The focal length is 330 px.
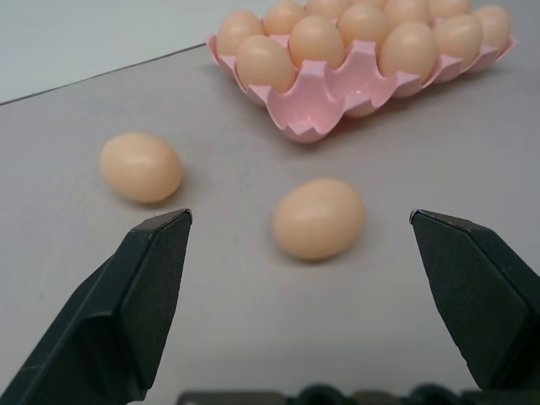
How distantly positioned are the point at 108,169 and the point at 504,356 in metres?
0.18

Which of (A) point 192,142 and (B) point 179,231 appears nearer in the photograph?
(B) point 179,231

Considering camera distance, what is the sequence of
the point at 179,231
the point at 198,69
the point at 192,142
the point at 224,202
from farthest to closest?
the point at 198,69
the point at 192,142
the point at 224,202
the point at 179,231

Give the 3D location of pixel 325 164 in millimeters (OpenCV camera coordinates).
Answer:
(37, -26, 221)

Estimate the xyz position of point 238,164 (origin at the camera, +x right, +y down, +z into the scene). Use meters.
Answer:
(-0.020, -0.026, 0.220)

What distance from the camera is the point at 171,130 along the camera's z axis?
241mm

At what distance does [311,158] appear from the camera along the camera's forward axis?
22.5 centimetres

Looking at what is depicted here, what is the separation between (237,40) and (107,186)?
0.465 ft

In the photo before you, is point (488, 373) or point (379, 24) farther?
point (379, 24)

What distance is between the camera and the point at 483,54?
0.26 metres

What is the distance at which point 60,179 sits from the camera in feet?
0.69

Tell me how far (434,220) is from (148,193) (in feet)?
0.47

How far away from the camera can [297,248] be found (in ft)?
0.53

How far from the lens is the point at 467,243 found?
0.08m

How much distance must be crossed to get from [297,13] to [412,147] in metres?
0.14

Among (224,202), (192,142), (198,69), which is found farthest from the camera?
(198,69)

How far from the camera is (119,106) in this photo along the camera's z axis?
258 millimetres

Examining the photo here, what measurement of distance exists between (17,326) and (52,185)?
8.9cm

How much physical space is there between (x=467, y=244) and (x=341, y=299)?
3.70 inches

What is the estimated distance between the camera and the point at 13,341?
0.495ft

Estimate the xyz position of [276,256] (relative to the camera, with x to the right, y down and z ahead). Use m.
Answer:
(0.004, 0.028, 0.177)

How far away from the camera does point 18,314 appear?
0.16 metres

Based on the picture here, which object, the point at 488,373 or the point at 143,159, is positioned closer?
the point at 488,373
